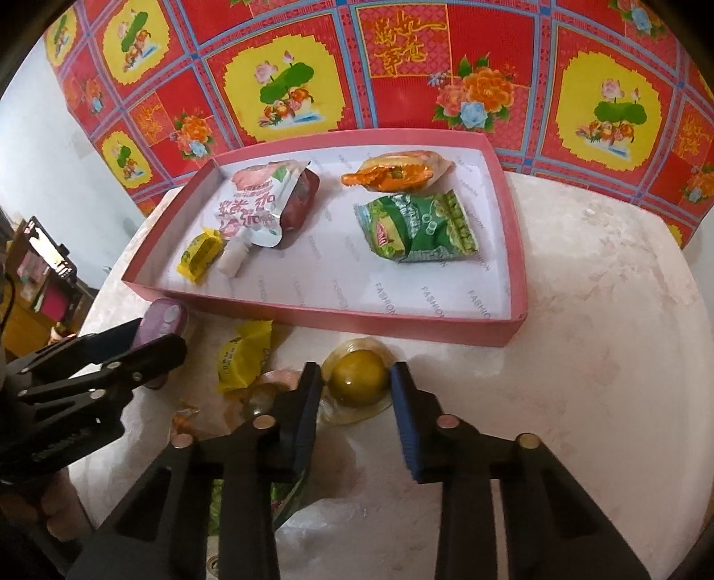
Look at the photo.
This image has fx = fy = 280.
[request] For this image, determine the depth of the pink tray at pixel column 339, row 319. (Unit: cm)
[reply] About 12.6 centimetres from the camera.
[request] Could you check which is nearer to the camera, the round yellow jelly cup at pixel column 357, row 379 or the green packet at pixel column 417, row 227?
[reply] Closer: the round yellow jelly cup
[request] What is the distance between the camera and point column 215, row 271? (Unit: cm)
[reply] Roughly 18.8 centimetres.
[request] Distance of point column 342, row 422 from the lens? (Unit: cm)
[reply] 11.8 centimetres, roughly.
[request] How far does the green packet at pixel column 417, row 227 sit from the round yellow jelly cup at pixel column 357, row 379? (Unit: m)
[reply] It comes to 0.082 metres.
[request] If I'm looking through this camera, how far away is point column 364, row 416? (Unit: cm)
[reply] Estimated at 11.8 centimetres.
